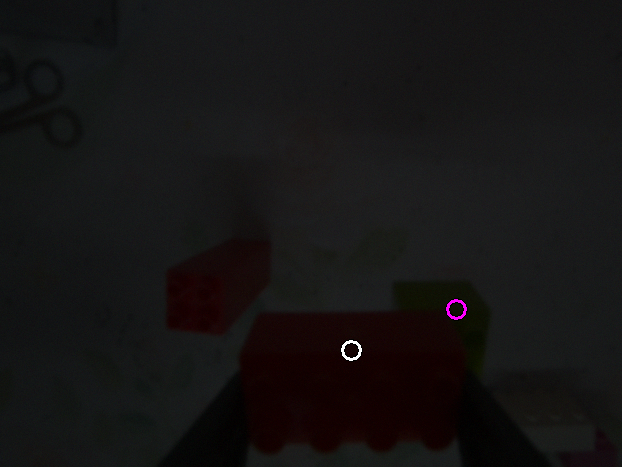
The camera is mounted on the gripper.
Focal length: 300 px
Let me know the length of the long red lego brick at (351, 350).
Along its longest axis, the long red lego brick at (351, 350) measures 62 millimetres.
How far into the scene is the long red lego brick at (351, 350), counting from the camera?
From where the picture was taken, the long red lego brick at (351, 350) is about 83 millimetres away.
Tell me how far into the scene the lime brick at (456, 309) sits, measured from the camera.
The lime brick at (456, 309) has a depth from the camera of 105 millimetres.
